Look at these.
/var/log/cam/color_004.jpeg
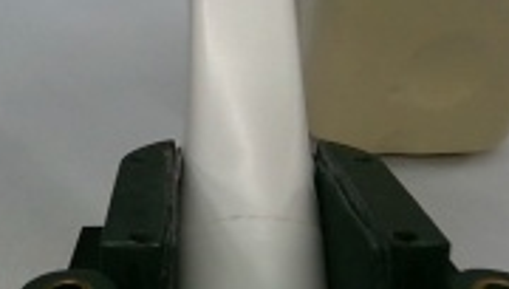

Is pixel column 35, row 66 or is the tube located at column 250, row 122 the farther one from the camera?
pixel column 35, row 66
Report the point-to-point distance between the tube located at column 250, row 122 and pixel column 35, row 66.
roughly 0.231 meters
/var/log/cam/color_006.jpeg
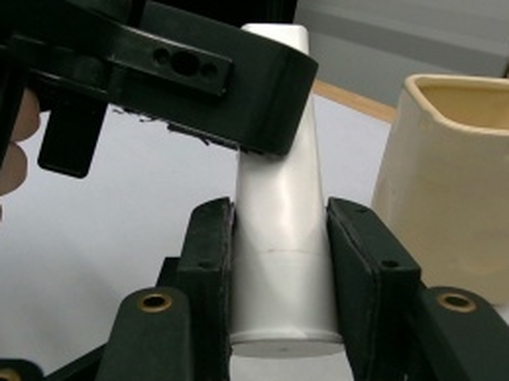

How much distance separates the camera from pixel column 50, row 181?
roughly 0.337 meters
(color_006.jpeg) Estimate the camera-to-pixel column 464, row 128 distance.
roughly 0.186 meters
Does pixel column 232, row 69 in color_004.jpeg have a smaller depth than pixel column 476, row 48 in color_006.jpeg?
yes
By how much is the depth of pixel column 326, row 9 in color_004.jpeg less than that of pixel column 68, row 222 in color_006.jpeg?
0.088 meters
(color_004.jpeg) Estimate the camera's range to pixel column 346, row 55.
roughly 0.208 meters
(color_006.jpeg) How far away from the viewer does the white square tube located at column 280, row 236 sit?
roughly 0.078 meters
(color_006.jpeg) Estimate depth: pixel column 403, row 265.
roughly 0.067 meters
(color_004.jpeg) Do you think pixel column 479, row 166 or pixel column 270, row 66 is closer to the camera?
pixel column 270, row 66
